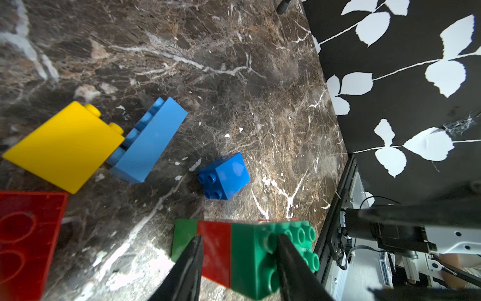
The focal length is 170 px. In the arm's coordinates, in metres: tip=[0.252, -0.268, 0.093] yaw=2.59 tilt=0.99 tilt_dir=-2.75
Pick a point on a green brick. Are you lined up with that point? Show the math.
Green brick: at (186, 226)
Spot straight below the gripper: (236, 241)
Offset right in the image ≈ -0.001 m
Offset up in the image ≈ 0.001 m
Image right, in the arm's axes = (cos(yaw), sin(yaw)) = (cos(2.59), sin(2.59)) = (-0.852, 0.524)
Image up, in the arm's axes = (-sin(yaw), cos(yaw)) = (-0.524, -0.852)
Move = offset right * image right + offset up * image up = -0.001 * (-0.852, 0.524) + 0.001 * (-0.524, -0.852) = (0.000, -0.001) m
New position = tip + move = (0.252, -0.268) + (0.000, -0.001) = (0.252, -0.269) m
Length of the move = sqrt(0.000^2 + (-0.001)^2) = 0.001 m
Lined up (within 0.02 m)? 0.001 < 0.02, so yes
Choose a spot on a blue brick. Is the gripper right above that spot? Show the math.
Blue brick: at (132, 160)
Spot straight below the gripper: (236, 241)
Offset right in the image ≈ -0.047 m
Offset up in the image ≈ 0.045 m
Image right, in the arm's axes = (cos(yaw), sin(yaw)) = (cos(2.59), sin(2.59)) = (-0.852, 0.524)
Image up, in the arm's axes = (-sin(yaw), cos(yaw)) = (-0.524, -0.852)
Move = offset right * image right + offset up * image up = -0.047 * (-0.852, 0.524) + 0.045 * (-0.524, -0.852) = (0.016, -0.063) m
New position = tip + move = (0.252, -0.268) + (0.016, -0.063) = (0.268, -0.331) m
Length of the move = sqrt(0.016^2 + (-0.063)^2) = 0.065 m
Lined up (within 0.02 m)? 0.065 >= 0.02, so no
